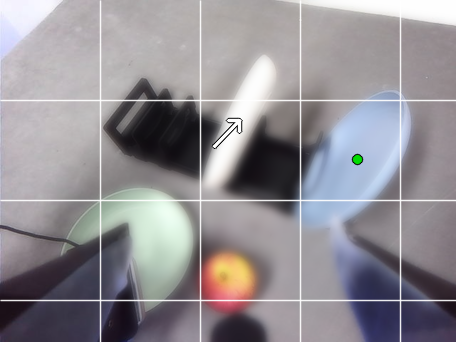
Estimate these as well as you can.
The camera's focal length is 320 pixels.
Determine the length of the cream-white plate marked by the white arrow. 18.0 cm
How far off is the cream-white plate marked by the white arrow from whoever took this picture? 35.6 cm
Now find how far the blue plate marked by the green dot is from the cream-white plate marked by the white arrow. 17.1 cm
